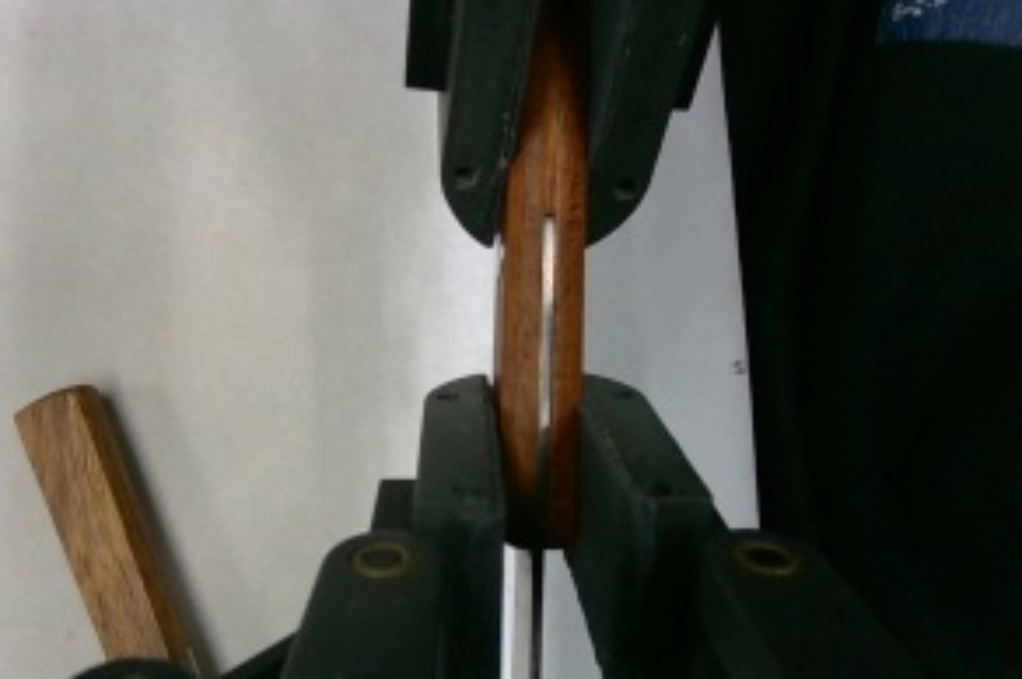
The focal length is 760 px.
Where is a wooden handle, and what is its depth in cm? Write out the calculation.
Pixel: (64, 428)
Opposite edges: (68, 553), (144, 524)
Size in pixels = sqrt((144 - 68)**2 + (553 - 524)**2) = 81 px
Physical size ~ 1.5 cm
Depth = focal length * physical size / size in pixels = 760 * 1.5 / 81 = 14.1 cm
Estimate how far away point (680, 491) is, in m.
0.071
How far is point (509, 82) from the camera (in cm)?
8.8
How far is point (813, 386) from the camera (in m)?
0.202
